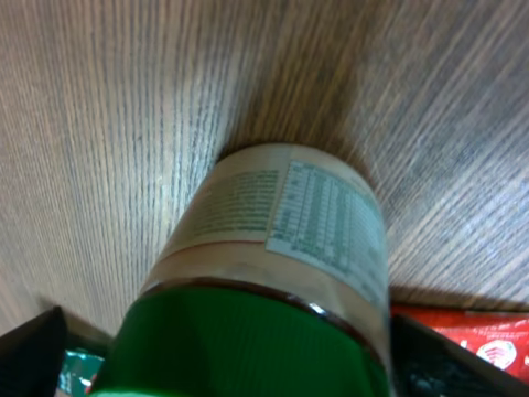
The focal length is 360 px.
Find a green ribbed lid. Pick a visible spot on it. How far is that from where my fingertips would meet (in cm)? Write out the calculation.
Where the fingertips would meet: at (224, 329), depth ~ 9.5 cm
Green ribbed lid: at (211, 341), depth ~ 6.4 cm
Forward = object depth - fingertip depth = 6.4 - 9.5 = -3.1 cm
Right of the fingertips ~ -0.2 cm
Down from the fingertips ~ -0.9 cm
Straight-line distance = sqrt(forward**2 + right**2 + down**2) = sqrt((-3.1)**2 + (-0.2)**2 + (-0.9)**2) = 3.2 cm
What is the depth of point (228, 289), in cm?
7.1
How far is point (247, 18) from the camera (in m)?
0.10
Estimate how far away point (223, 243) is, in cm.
8.2
